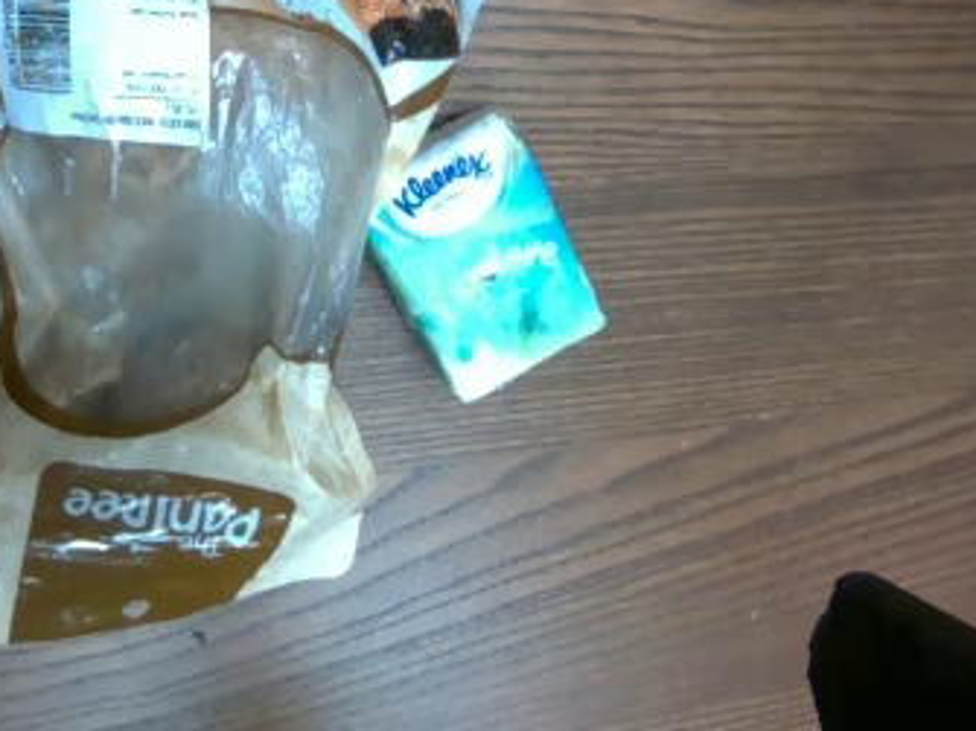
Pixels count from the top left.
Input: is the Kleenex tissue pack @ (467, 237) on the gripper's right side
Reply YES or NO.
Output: YES
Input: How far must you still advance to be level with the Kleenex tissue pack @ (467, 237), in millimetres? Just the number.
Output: 180
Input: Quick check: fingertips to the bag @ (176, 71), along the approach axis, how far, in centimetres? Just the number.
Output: 14.9
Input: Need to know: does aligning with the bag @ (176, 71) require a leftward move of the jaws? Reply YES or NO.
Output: YES
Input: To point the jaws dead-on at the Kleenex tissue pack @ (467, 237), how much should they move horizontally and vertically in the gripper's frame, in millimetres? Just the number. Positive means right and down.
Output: (31, 37)
